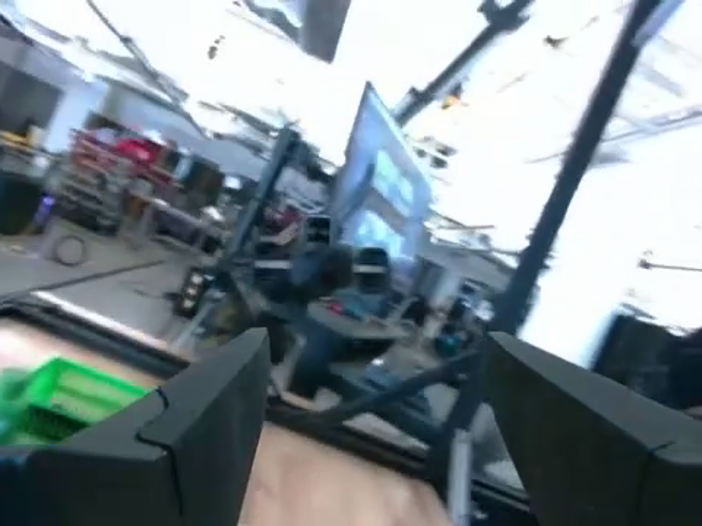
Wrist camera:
> what depth is point <110, 25> at
In feet, please. A rough figure will do.
approximately 11 ft
> Quick one: point <541, 62> or point <302, 73>, which is farther out from the camera?
point <302, 73>
> Out of point <158, 316> and point <636, 238>, which is closer in?
point <158, 316>
> how far away is point <255, 132> from the camera in this shot
In feet, please. A rough figure will do.
approximately 12 ft
